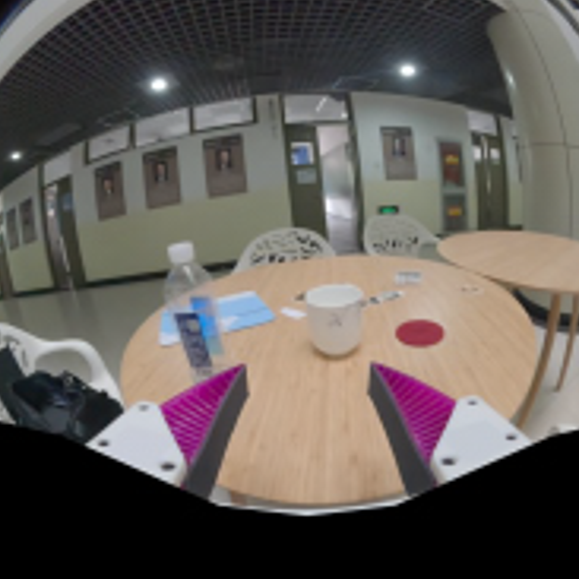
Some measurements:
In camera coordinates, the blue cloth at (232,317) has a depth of 611 millimeters.
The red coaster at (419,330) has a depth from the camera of 455 millimeters.
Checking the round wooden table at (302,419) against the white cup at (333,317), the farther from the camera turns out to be the white cup.
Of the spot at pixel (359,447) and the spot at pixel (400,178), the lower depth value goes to the spot at pixel (359,447).
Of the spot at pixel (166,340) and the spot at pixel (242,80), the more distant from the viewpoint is the spot at pixel (242,80).
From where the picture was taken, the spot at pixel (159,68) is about 1786 millimeters away.
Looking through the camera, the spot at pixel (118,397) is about 706 millimeters away.
